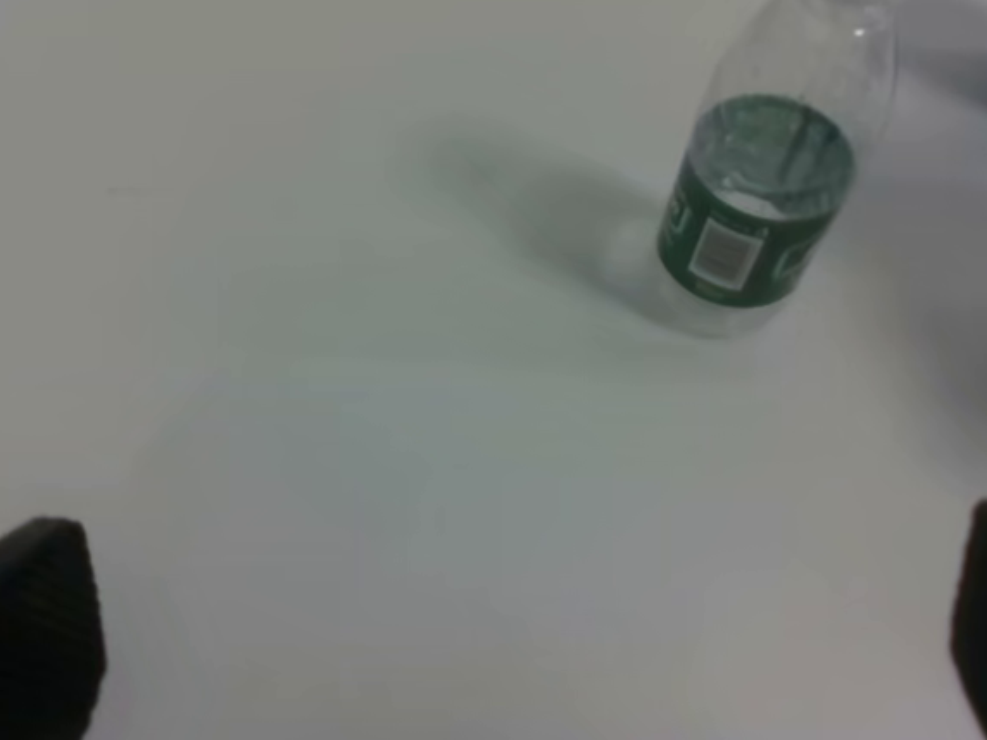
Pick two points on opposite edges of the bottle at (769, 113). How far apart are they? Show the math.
Physical size ≈ 5.7 cm
Edge pixels: (710, 91), (868, 152)
Apparent size = √((868 − 710)² + (152 − 91)²) = 169 px
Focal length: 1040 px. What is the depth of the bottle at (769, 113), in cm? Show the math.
Distance = focal length × physical size / apparent size = 1040 × 5.7 / 169 = 35.1 cm
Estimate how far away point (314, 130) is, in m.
0.49
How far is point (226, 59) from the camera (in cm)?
51.0
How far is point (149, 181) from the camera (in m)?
0.47
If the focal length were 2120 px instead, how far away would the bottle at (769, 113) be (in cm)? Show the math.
Distance = focal length × physical size / apparent size = 2120 × 5.7 / 169 = 71.5 cm
